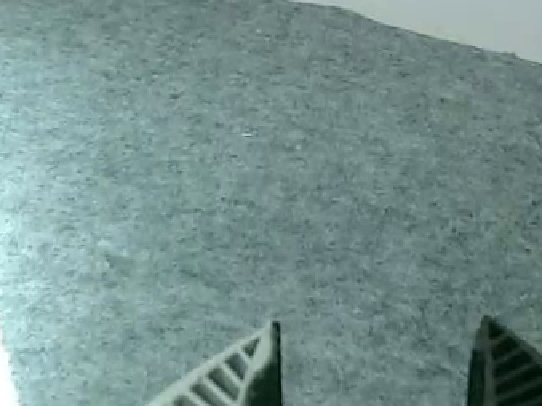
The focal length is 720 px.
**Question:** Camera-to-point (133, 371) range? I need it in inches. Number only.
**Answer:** 10.2

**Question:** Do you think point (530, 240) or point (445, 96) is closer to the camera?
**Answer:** point (530, 240)

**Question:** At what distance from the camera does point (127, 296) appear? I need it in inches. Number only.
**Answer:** 11.3

